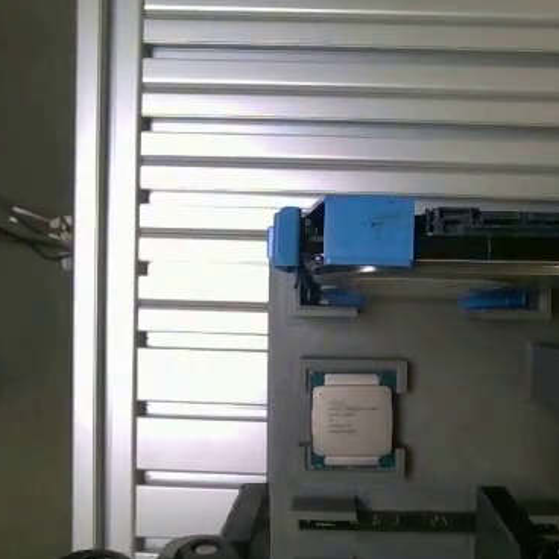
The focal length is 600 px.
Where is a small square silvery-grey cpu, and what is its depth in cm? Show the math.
Location: (351, 420)
Edge pixels: (312, 425), (391, 425)
Size in pixels = 391 − 312 = 79 px
True size ≈ 4.2 cm
Distance from the camera = focal length × true size ÷ size in pixels = 600 × 4.2 ÷ 79 = 31.9 cm
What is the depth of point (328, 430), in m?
0.317
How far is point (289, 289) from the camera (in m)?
0.327
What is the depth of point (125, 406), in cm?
34.0
